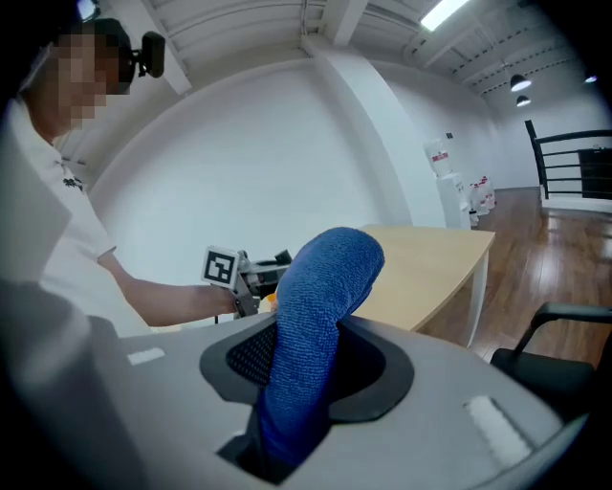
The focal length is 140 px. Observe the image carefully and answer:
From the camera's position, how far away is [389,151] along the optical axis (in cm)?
100.3

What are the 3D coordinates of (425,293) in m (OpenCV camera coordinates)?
(0.332, 0.144, 0.331)

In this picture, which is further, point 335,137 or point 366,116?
point 335,137

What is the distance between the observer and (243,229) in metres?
1.11

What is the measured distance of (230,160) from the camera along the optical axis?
1022mm

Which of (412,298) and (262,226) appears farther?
(262,226)

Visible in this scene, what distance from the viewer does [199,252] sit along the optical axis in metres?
1.06

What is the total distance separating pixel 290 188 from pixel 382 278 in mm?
967

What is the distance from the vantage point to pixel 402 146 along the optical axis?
1012 millimetres

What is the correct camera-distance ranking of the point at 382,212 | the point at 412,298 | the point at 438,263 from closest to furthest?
the point at 412,298 < the point at 438,263 < the point at 382,212

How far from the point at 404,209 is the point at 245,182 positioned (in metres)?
1.39

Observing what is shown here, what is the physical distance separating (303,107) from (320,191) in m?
0.85

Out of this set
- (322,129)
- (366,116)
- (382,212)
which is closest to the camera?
(366,116)

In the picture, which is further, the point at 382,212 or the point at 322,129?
the point at 382,212

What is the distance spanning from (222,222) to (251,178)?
0.43 metres

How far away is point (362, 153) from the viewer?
1.22 metres

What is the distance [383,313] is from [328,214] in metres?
0.98

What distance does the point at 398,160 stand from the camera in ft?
3.36

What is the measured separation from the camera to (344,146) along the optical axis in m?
1.18

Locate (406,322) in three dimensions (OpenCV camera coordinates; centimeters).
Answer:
(24.0, 19.6, 28.3)

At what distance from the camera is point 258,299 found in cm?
29.1

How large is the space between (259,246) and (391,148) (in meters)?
1.39

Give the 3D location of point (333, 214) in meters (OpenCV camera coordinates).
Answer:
(0.222, -0.240, 1.233)
